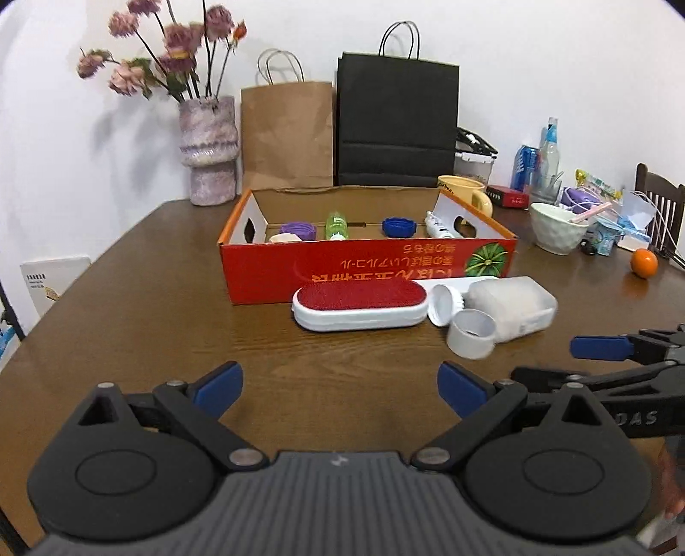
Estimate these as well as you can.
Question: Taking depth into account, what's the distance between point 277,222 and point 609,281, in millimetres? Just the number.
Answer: 583

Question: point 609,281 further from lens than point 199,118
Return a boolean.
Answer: False

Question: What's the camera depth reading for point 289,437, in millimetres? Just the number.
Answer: 198

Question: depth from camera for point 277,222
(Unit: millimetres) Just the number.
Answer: 514

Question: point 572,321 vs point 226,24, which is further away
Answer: point 226,24

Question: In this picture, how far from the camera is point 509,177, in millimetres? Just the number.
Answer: 776

